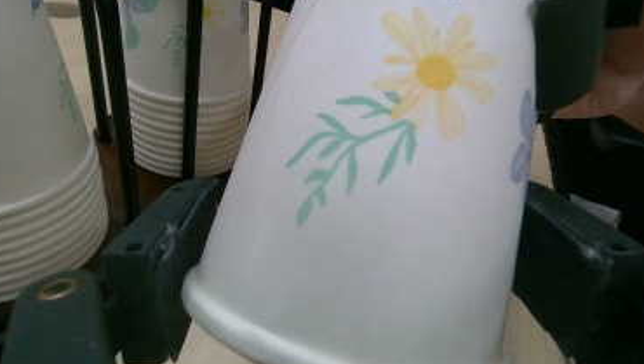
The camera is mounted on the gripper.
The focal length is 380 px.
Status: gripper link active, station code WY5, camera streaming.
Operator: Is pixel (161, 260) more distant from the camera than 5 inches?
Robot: No
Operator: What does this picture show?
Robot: It shows a dark gripper around an upside-down white paper cup with a floral print, with more stacked cups to the left.
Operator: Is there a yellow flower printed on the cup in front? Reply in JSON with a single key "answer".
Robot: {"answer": "yes"}
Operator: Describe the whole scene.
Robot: A white paper cup with a yellow flower and green leaves printed on it is held upside down between dark gripper jaws. Behind it on the left are stacks of similar cups, with thin black bars in front of them. Part of a hand shows at the right edge.
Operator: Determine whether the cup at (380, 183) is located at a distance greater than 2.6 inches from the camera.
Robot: No
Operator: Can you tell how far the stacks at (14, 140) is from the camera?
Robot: 4.5 inches
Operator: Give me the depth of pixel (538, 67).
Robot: 2.6 inches
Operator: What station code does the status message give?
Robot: The station code is WY5.
